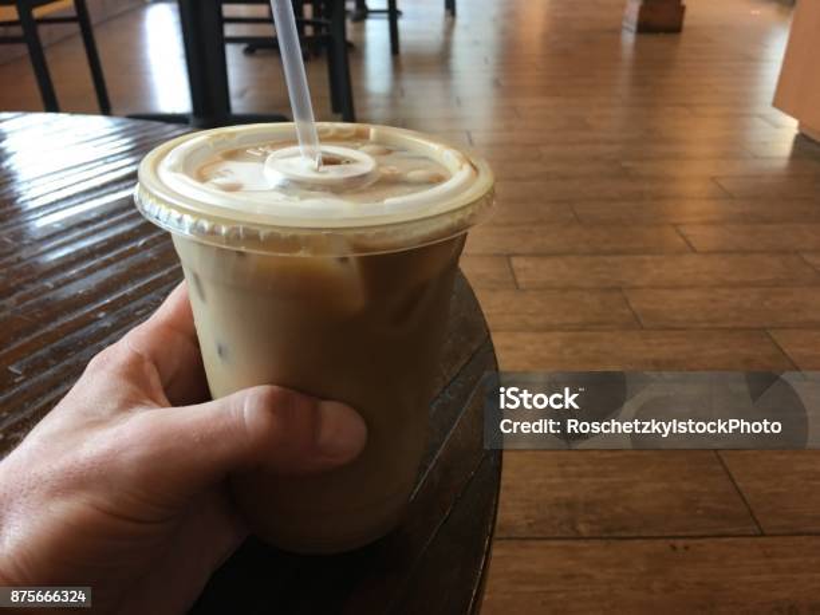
Operator: Next: overall length of the white plastic lid. Use cm. Tell me briefly.
Robot: Estimated 9.8 centimeters.
Operator: How far away does the white plastic lid sit from the point where this was shot? Use cm. Tell me briefly.
Robot: About 29.9 centimeters.
Operator: What's the camera depth reading for the creamy brown beverage? Use cm. Answer in a sentence.
Robot: That's 28.8 centimeters.
Operator: How long is the creamy brown beverage in actual size? Use cm. Tell me briefly.
Robot: Roughly 11.7 centimeters.
